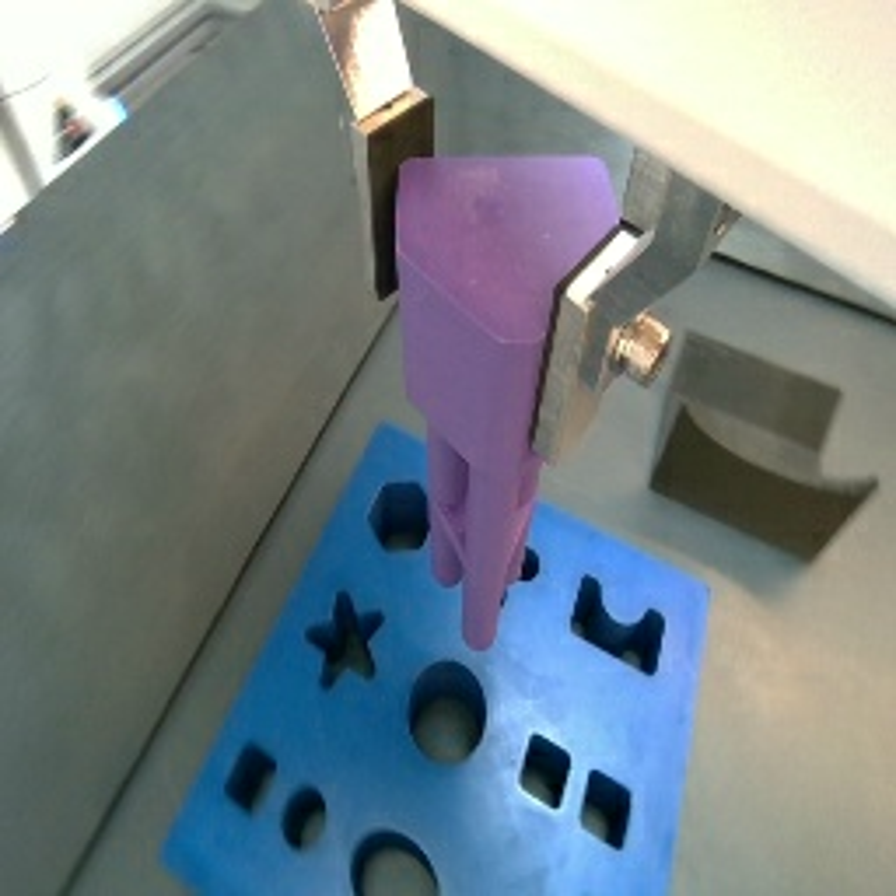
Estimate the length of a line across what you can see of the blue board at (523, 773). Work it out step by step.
Real span ≈ 22.6 cm
Opposite edges: (266, 643), (669, 847)
Apparent span = √((669 - 266)² + (847 - 643)²) = 452 px
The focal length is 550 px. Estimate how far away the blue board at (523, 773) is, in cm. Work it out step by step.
Distance from the camera = focal length × real span / apparent span = 550 × 22.6 / 452 = 27.5 cm
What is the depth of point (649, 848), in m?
0.266
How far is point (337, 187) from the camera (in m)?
0.426
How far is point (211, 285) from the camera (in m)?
0.324
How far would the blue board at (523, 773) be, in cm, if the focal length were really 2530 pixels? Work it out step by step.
Distance from the camera = focal length × real span / apparent span = 2530 × 22.6 / 452 = 126.5 cm
